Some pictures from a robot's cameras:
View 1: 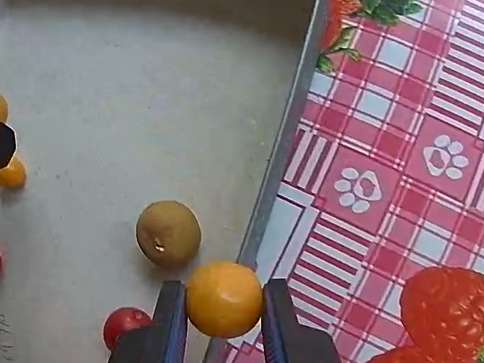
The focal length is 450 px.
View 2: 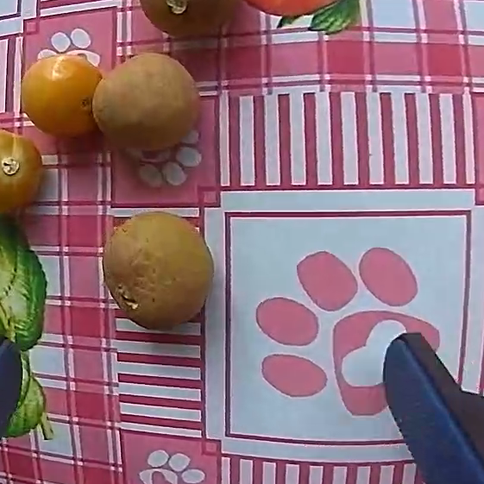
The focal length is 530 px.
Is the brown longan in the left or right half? Left
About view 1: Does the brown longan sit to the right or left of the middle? Left
